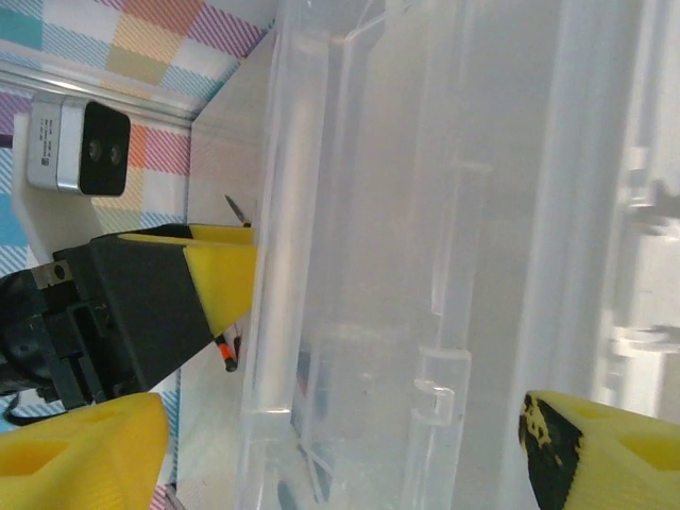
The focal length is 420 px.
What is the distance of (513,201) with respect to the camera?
24.3cm

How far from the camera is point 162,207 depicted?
83.6 cm

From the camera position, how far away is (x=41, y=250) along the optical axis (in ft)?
0.610

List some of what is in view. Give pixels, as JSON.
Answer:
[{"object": "box wall", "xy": [425, 267]}]

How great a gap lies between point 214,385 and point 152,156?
0.483 metres

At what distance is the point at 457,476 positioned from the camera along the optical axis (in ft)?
0.862

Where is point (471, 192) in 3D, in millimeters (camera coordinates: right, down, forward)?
(88, -41, 269)

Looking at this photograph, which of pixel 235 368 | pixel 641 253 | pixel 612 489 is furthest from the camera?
pixel 235 368

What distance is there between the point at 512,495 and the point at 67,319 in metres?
0.242

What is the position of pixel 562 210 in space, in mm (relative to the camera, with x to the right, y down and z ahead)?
(120, -24, 219)

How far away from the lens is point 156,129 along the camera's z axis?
2.767ft

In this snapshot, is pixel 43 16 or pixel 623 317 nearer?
pixel 623 317

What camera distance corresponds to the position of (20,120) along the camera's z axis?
0.175 meters

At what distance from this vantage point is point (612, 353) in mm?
196

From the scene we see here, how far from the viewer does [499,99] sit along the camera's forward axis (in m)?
0.255

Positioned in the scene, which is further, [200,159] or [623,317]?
[200,159]

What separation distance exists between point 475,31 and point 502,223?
132 millimetres

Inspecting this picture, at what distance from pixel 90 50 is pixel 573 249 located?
75.2 centimetres
